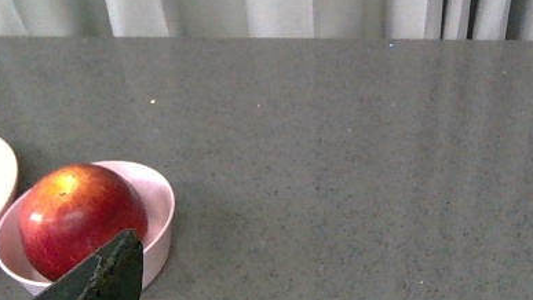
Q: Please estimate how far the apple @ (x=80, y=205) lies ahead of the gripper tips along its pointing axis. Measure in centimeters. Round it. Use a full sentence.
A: Along the tool axis, the apple @ (x=80, y=205) sits beyond the tool tip by 19 cm.
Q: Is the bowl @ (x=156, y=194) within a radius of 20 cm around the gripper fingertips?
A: No.
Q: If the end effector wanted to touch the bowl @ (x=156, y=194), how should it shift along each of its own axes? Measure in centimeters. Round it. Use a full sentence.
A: Go 14 cm to the left, 18 cm down and 25 cm forward.
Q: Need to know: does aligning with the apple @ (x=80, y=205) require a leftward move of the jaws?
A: Yes.
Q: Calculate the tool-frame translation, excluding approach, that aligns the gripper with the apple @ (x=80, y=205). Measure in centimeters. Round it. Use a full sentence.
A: The gripper should go 16 cm to the left and 15 cm down.
